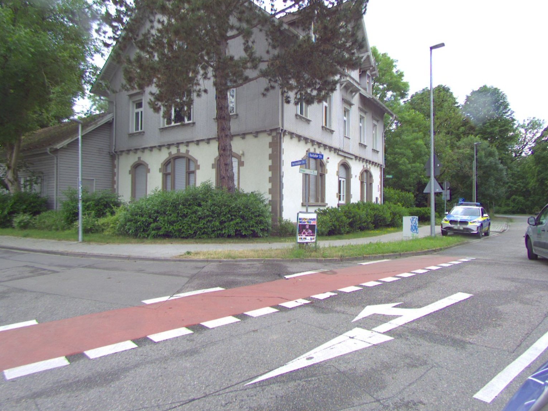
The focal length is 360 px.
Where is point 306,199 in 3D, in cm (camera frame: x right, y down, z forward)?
(171, -28, 1897)

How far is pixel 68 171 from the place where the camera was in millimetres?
20886

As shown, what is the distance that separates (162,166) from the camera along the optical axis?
20.5m

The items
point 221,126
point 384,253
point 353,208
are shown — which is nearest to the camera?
point 384,253

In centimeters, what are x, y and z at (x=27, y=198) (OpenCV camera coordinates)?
(-1383, -37, 1924)

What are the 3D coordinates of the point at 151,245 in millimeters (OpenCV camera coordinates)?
(-4325, 1343, 12323)

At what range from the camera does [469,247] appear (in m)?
14.1

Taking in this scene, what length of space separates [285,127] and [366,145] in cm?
1141

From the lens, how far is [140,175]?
22.0 metres

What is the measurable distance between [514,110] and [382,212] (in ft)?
165

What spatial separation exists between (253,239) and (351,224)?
643 centimetres

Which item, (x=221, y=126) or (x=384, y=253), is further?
(x=221, y=126)

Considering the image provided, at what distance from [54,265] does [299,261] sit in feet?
21.2

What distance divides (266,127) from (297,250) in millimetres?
7709

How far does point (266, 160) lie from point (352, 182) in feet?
31.4

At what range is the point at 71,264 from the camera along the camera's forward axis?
910 centimetres

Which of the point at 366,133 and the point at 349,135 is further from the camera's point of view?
the point at 366,133

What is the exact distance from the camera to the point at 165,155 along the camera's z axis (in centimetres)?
2040

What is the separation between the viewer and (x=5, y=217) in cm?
1843

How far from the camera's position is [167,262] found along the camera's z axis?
31.2ft

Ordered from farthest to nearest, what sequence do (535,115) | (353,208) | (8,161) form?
(535,115)
(8,161)
(353,208)

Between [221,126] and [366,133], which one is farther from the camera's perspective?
[366,133]

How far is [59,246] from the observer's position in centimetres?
1186
